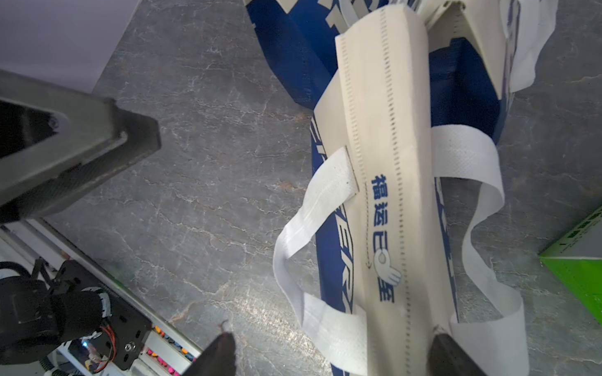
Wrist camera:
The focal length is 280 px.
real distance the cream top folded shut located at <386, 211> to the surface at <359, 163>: 0.026 m
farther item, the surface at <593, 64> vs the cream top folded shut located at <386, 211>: the surface at <593, 64>
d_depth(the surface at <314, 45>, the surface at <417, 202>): 0.158 m
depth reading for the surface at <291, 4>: 0.226 m
